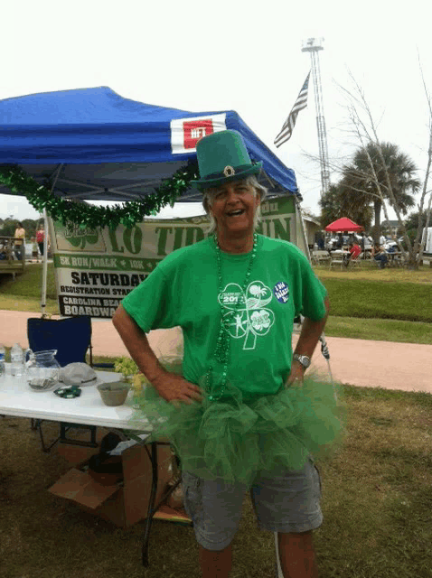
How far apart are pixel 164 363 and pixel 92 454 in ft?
5.56

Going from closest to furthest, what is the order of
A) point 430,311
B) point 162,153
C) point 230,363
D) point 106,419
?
point 230,363 → point 106,419 → point 162,153 → point 430,311

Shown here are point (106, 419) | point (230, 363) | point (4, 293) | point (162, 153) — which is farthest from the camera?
point (4, 293)

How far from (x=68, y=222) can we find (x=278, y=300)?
3.79m

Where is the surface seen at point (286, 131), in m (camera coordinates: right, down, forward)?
(0.75, -1.66, 5.54)

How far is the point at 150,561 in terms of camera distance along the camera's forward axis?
9.37 feet

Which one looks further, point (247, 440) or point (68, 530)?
point (68, 530)

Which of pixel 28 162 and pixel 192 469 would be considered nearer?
pixel 192 469

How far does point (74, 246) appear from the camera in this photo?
18.3 ft

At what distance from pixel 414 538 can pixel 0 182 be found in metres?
3.81

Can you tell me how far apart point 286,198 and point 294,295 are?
3.16 meters

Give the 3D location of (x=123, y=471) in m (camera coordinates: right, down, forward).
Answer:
(-0.53, 1.05, 3.03)

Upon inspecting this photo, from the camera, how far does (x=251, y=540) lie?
3.06 m

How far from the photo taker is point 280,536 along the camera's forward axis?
1956 mm

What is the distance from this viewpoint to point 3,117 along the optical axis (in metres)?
3.70

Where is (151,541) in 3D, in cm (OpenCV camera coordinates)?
(-37, 145, 303)

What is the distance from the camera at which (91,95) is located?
435 cm

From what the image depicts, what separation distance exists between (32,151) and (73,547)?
2501 mm

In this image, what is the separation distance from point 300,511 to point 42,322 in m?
3.48

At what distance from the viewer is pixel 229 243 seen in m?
1.96

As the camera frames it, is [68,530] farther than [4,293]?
No

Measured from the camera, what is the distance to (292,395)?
1935 millimetres

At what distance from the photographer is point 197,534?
78.1 inches
